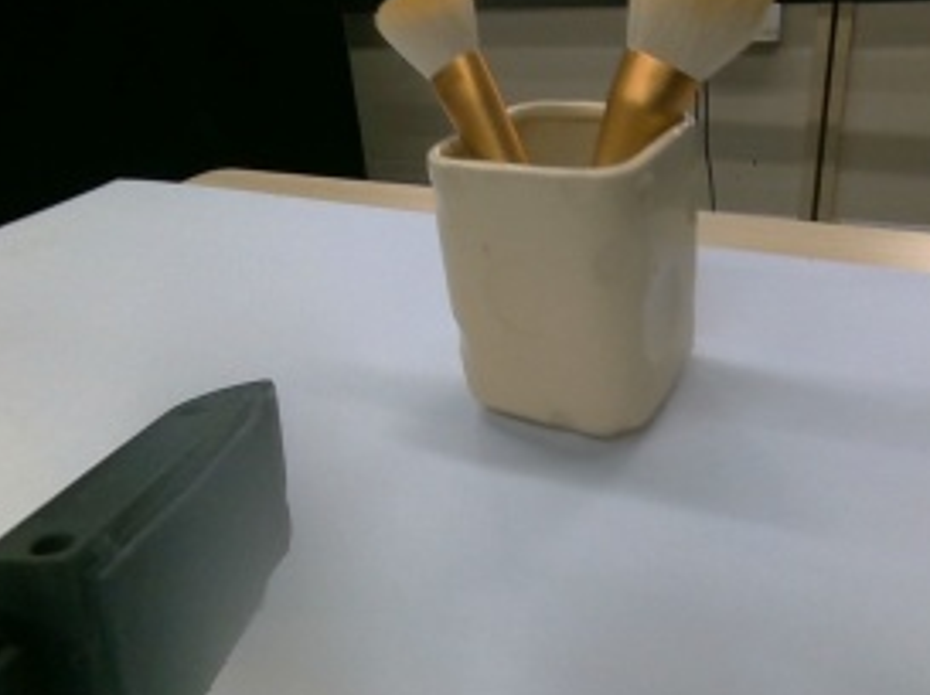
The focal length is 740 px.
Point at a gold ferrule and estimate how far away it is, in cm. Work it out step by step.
Location: (465, 86)
Endpoints: (455, 128), (503, 104)
Span in pixels = √((503 - 455)² + (128 - 104)²) = 54 px
Actual span ≈ 2.0 cm
Distance from the camera = focal length · actual span / span in pixels = 740 · 2.0 / 54 = 27.4 cm
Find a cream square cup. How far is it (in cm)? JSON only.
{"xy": [567, 233], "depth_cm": 24.0}
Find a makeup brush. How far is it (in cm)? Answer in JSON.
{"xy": [424, 11], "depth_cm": 25.6}
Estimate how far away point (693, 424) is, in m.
0.295
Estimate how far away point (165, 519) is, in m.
0.066
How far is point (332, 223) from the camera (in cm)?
51.4
